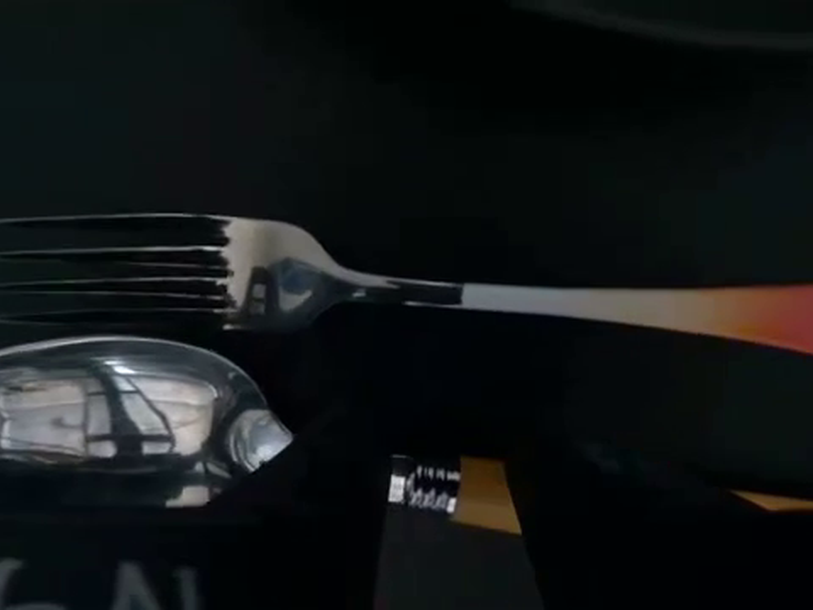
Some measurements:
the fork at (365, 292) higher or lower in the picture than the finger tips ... higher
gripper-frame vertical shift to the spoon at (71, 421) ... 0.2 centimetres down
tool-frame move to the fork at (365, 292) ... 1.8 centimetres left, 2.2 centimetres up, 0.5 centimetres forward
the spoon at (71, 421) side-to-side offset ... 7.5 centimetres left
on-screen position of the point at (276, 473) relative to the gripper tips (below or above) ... below
